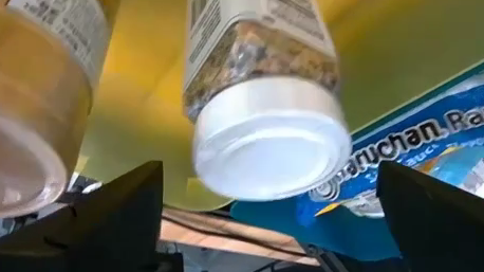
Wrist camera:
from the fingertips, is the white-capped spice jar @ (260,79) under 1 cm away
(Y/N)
N

